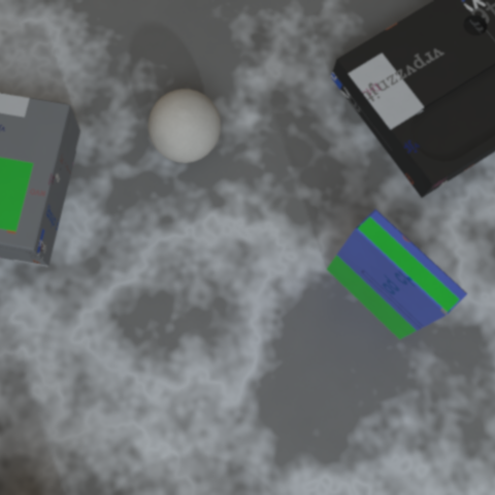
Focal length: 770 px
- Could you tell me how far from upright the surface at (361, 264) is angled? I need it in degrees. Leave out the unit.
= 0
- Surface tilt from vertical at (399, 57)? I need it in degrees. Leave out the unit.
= 90
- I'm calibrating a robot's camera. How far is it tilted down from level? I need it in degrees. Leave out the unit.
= 75
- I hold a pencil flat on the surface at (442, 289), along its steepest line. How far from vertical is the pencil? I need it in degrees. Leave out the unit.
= 90
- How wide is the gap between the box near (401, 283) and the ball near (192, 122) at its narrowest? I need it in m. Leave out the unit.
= 0.09
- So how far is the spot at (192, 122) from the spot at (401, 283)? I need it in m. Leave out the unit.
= 0.15
